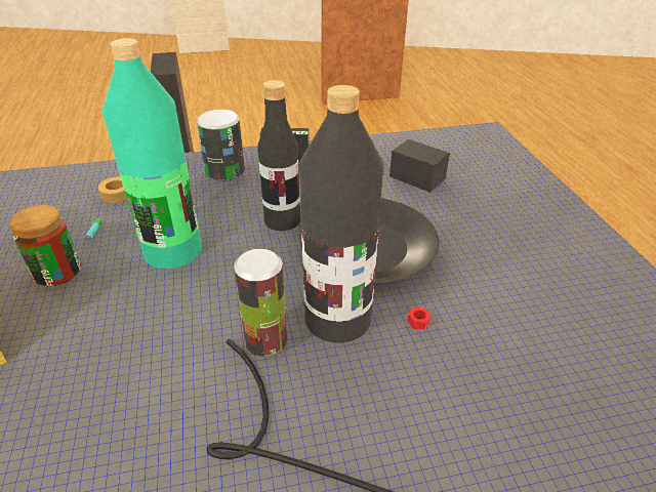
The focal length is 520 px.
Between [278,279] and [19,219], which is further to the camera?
[19,219]

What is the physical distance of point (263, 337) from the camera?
0.608 metres

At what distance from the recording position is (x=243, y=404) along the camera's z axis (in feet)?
1.911

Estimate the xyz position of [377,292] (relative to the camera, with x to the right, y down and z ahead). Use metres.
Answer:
(0.070, 0.065, 0.724)

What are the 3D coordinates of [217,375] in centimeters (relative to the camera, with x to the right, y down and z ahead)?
(-13.1, 15.4, 61.3)

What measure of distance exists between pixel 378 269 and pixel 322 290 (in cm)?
17.6

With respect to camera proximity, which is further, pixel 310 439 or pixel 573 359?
pixel 573 359

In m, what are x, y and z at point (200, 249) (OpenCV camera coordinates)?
(-0.195, 0.005, 0.790)

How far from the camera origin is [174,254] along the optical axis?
0.749 meters

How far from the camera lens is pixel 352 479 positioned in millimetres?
509

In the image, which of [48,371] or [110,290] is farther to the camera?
[110,290]

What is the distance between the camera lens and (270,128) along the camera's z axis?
2.418ft

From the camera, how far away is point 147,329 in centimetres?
66.9

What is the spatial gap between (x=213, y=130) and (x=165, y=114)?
252 millimetres

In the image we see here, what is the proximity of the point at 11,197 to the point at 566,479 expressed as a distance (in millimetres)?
939

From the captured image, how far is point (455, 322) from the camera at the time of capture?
0.681 meters

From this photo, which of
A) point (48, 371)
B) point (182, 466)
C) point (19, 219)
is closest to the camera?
point (182, 466)

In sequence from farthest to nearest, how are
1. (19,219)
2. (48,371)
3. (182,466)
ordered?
(19,219) > (48,371) > (182,466)

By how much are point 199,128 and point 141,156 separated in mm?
269

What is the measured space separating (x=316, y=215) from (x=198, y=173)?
0.500 meters

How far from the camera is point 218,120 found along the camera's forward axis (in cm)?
89.9

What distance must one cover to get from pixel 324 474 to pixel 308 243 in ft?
0.783

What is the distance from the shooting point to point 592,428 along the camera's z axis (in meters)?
0.561
